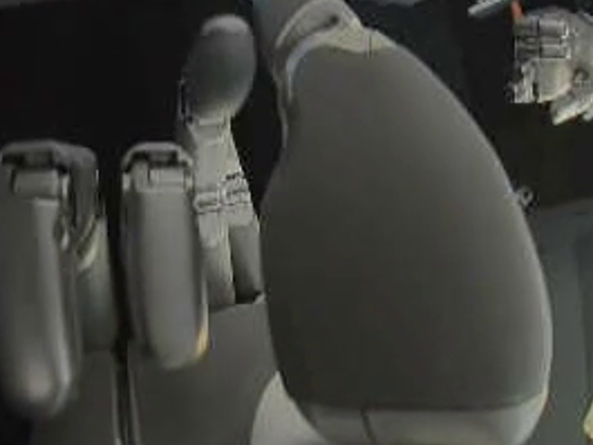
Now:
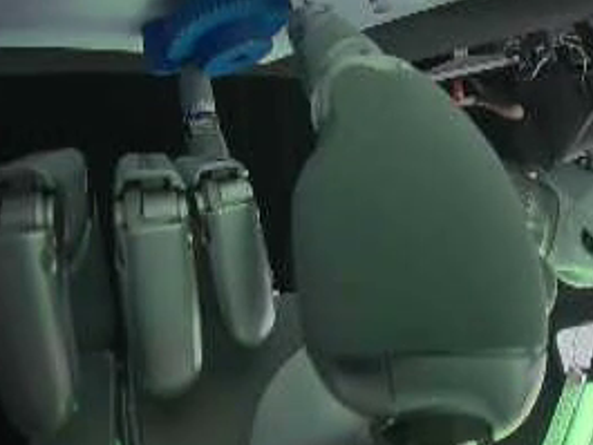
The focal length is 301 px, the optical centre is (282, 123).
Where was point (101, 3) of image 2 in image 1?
out of view
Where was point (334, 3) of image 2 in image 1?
out of view
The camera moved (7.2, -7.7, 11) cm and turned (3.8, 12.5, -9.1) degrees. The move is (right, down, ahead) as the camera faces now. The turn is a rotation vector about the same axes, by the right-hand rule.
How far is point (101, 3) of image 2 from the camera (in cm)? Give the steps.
Same point in image 1: out of view, so can't triangulate
Depth ≈ 10.9 cm
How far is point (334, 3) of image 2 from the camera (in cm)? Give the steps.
Same point in image 1: out of view, so can't triangulate
Depth ≈ 17.8 cm
